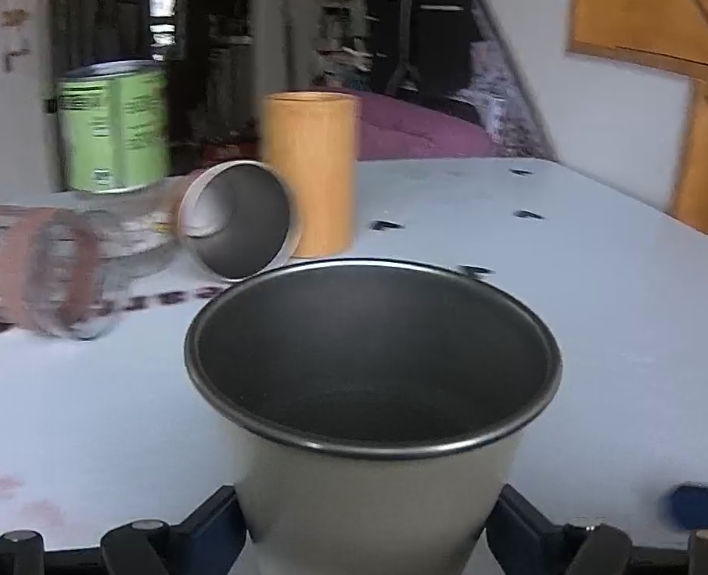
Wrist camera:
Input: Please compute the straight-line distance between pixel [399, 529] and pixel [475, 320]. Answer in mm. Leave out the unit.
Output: 58
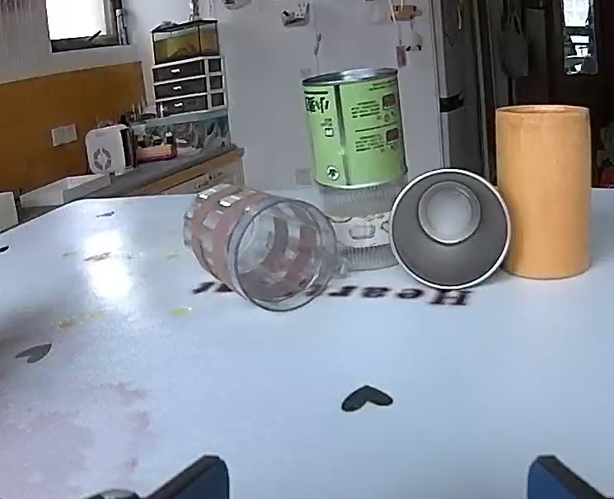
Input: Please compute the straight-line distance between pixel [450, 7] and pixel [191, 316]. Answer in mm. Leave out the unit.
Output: 2867
